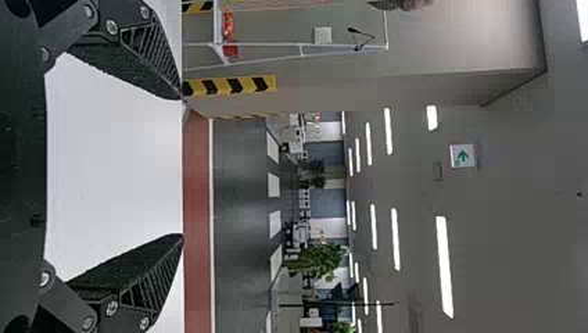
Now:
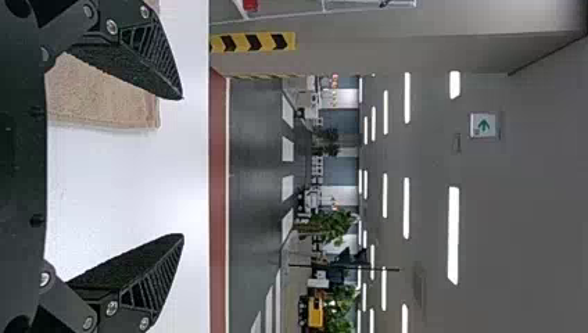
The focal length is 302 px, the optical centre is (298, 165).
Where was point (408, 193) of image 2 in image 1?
[396, 224]
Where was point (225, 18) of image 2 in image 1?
[207, 64]
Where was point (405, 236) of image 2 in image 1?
[397, 268]
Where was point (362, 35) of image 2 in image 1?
[340, 76]
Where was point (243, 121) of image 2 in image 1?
[227, 160]
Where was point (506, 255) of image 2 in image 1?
[499, 286]
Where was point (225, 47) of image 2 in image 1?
[206, 91]
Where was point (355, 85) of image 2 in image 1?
[338, 118]
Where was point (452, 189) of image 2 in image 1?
[439, 219]
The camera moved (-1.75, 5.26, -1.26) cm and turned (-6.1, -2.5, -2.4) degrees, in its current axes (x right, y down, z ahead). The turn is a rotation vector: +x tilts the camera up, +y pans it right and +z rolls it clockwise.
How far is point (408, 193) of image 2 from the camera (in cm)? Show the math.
Match in image 1: (396, 224)
Lens distortion: small
Without the rotation = (396, 224) rotated by (6.1, 2.5, 2.4) degrees = (407, 196)
Shift in y = 196 - 193 = 3 px, too small to triangulate
Depth by eye ~ 627.4 cm
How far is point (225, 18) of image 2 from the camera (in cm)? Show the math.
Match in image 1: (207, 64)
Lens distortion: small
Without the rotation = (207, 64) rotated by (6.1, 2.5, 2.4) degrees = (223, 25)
Shift in y = 25 - 18 = 7 px, too small to triangulate
Depth by eye ~ 216.7 cm
